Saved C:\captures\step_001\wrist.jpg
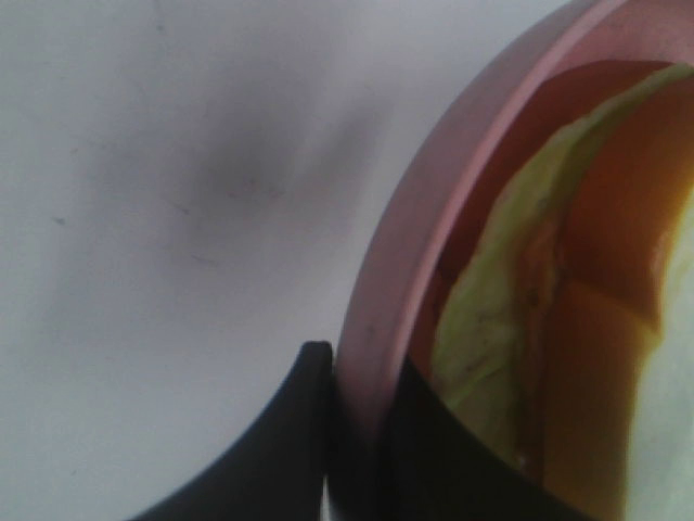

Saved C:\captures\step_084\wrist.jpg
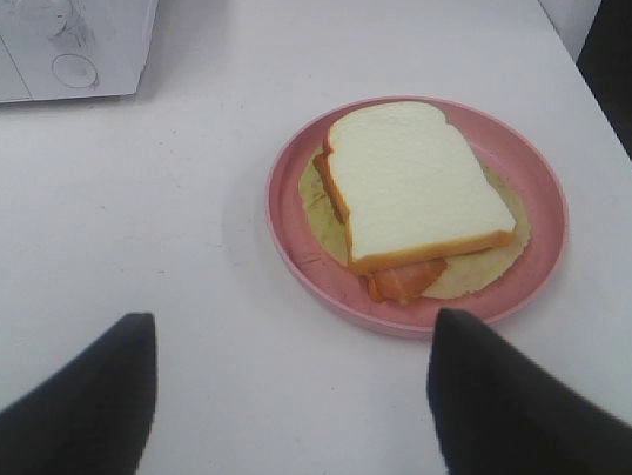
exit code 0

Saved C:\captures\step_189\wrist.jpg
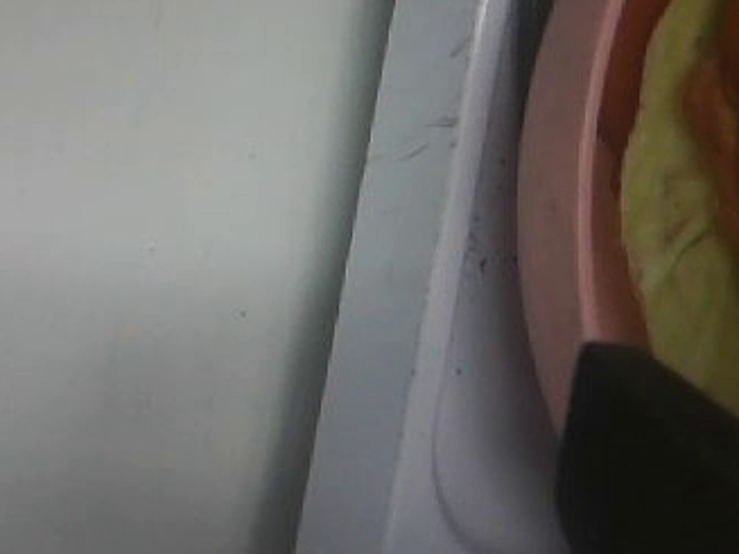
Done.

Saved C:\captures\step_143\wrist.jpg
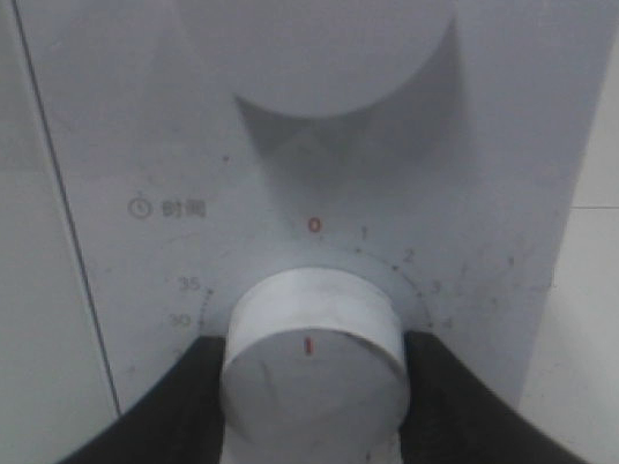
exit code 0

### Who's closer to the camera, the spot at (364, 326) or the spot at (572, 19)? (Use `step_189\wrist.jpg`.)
the spot at (572, 19)

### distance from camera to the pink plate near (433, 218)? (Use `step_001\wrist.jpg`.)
0.088 m

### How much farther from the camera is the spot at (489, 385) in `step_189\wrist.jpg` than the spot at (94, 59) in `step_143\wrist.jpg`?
0.159 m

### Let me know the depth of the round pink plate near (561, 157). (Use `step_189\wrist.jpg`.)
0.210 m

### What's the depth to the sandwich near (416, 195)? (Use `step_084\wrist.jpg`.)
0.388 m

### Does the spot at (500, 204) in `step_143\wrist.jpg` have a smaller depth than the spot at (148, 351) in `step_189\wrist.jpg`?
yes

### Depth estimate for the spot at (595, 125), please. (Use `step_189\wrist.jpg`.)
0.206 m

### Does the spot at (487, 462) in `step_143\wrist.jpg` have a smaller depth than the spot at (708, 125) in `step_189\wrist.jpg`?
yes

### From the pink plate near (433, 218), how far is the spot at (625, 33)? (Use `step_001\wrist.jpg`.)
0.083 m

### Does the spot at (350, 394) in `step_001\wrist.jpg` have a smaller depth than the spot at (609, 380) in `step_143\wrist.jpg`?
yes

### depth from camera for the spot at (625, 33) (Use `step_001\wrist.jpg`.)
0.132 m

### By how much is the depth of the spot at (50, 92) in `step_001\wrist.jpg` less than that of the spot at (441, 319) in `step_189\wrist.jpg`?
0.044 m

